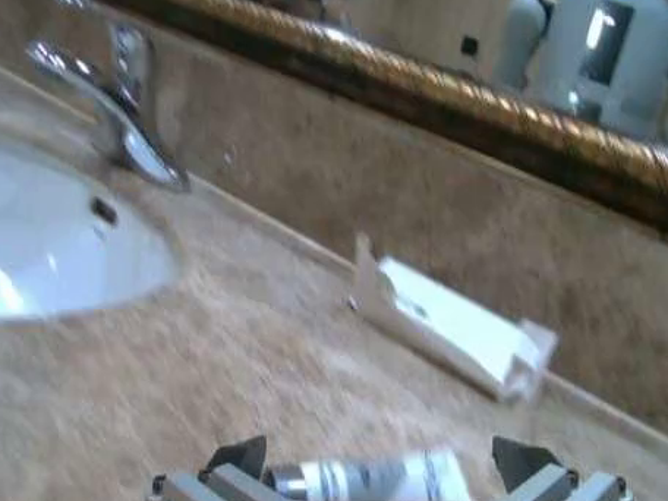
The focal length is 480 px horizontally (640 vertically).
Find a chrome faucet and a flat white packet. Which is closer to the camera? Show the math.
Chrome faucet: pixel (117, 104), depth ~ 52.0 cm
Flat white packet: pixel (456, 323), depth ~ 40.2 cm
Depths: 40.2 < 52.0
Closer: flat white packet
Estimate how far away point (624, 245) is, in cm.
43.2
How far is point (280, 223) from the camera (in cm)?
57.9
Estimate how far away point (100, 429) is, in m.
0.22
